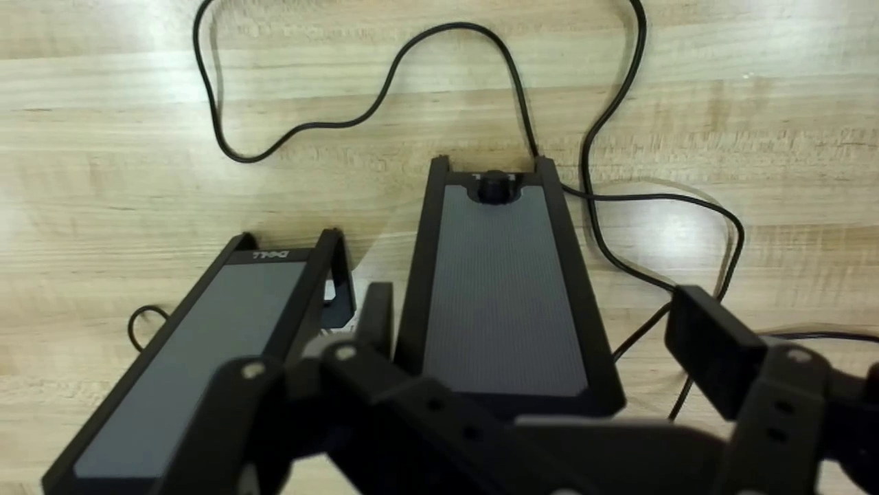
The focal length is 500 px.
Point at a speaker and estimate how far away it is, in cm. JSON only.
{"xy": [501, 288], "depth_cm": 17.5}
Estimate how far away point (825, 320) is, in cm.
30.5
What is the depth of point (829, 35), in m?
0.246
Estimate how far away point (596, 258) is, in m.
0.300
